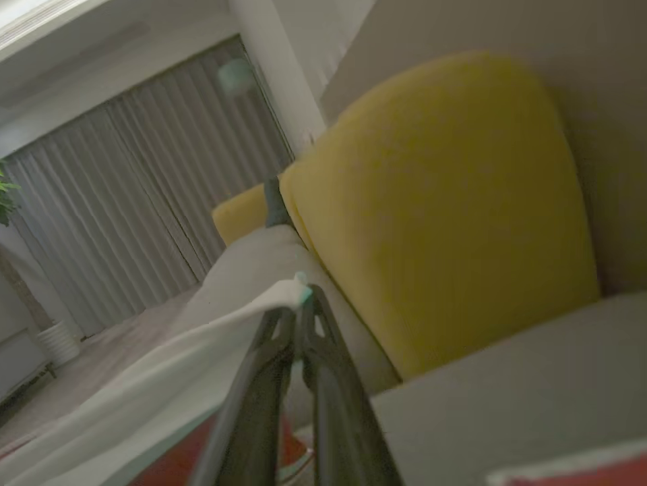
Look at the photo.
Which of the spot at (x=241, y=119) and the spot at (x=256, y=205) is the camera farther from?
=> the spot at (x=241, y=119)
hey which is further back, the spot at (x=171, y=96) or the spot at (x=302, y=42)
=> the spot at (x=171, y=96)
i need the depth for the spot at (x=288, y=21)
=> 1.60 m
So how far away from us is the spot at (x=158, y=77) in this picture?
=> 3.24 m
